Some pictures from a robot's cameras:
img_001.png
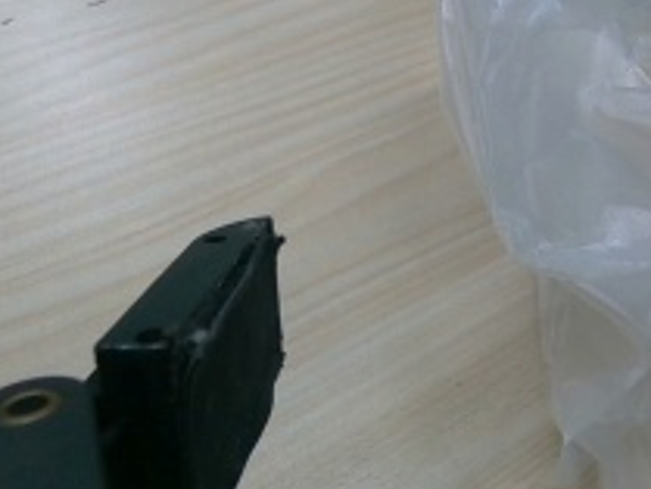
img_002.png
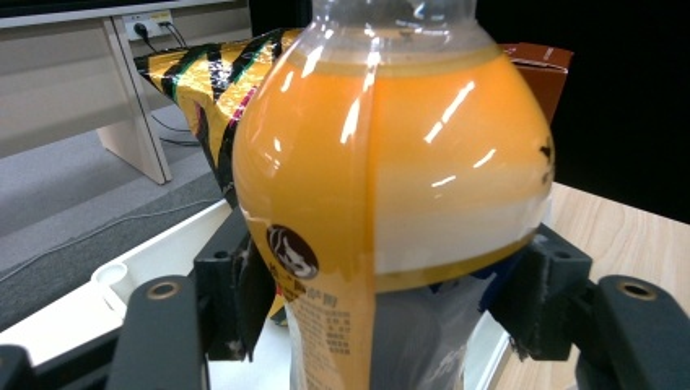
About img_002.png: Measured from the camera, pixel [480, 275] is 6.3 cm away.
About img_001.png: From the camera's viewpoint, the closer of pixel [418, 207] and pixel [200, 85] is pixel [418, 207].
